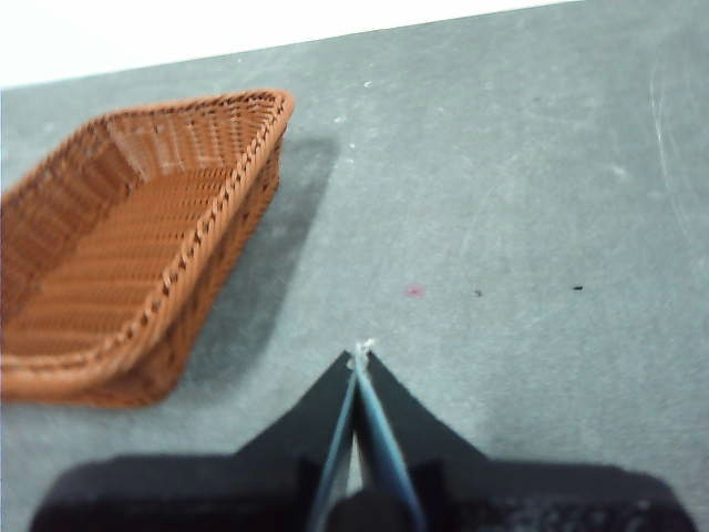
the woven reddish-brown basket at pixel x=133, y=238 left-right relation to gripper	Left.
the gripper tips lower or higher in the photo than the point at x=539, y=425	Higher.
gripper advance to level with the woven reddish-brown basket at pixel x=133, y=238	10.2 inches.
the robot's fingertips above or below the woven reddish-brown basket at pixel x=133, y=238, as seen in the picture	Below.
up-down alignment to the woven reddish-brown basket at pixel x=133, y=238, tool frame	Down: 2.0 inches.
